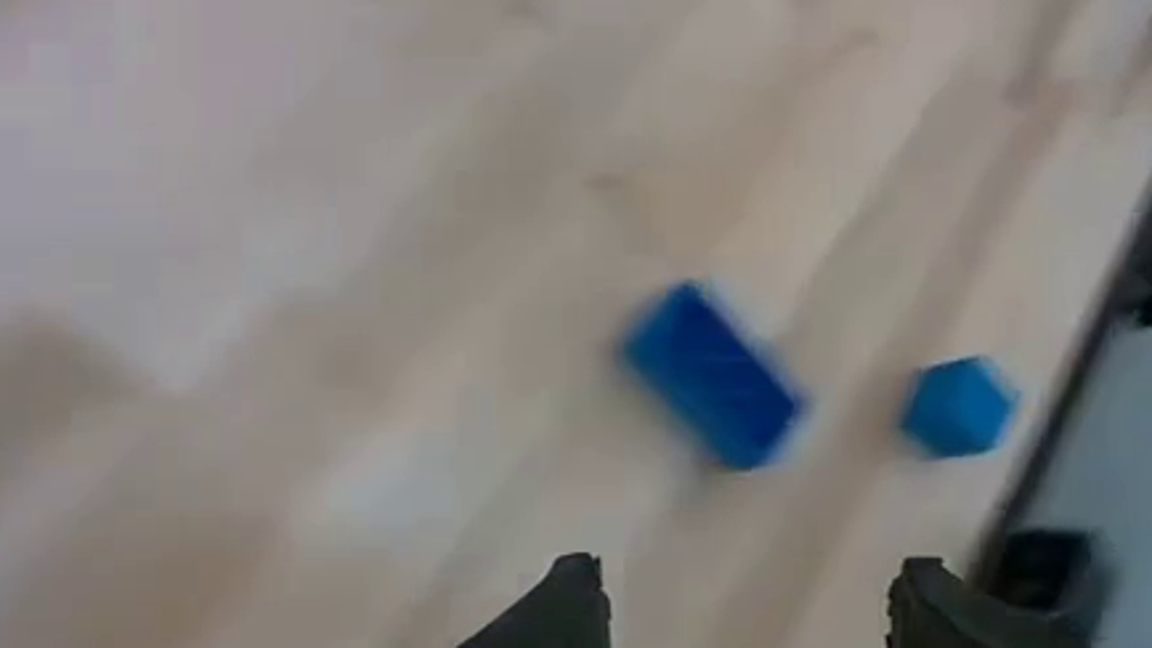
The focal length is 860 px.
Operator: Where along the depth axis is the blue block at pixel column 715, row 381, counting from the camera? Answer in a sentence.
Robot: It's 0.300m away.
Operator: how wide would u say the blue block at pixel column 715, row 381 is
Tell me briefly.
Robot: roughly 0.037m
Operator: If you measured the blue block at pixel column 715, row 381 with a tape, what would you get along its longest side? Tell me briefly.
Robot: Around 0.068m long.
